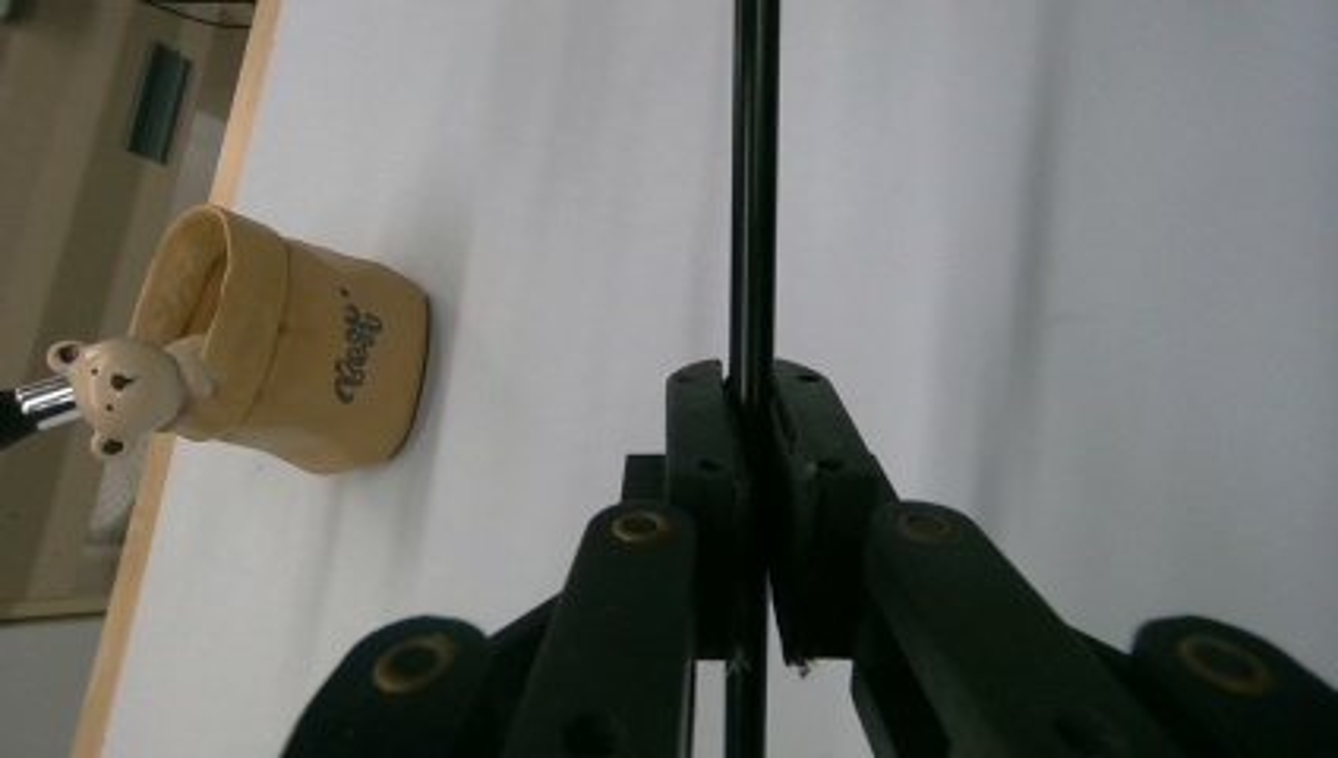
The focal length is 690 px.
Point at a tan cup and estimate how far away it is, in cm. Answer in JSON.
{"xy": [307, 317], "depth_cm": 22.6}
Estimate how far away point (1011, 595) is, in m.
0.060
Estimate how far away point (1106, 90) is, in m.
0.152
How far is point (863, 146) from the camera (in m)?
0.182
